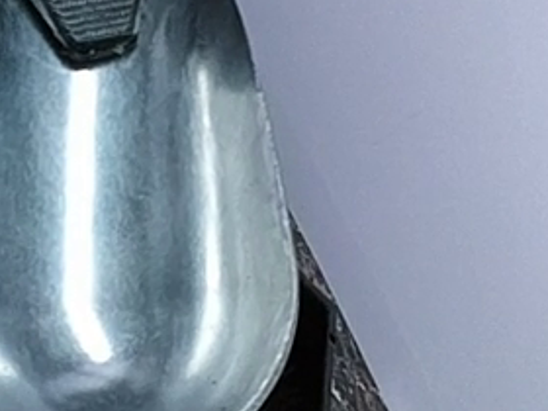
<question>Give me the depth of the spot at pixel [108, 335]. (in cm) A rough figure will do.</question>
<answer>About 12 cm</answer>
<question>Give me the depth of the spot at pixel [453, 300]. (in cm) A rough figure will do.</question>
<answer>About 65 cm</answer>
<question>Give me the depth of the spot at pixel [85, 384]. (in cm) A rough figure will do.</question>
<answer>About 11 cm</answer>
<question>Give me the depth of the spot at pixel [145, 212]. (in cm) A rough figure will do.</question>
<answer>About 13 cm</answer>
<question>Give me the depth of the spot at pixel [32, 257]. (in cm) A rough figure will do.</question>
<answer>About 12 cm</answer>
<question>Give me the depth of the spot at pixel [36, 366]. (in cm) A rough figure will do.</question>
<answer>About 11 cm</answer>
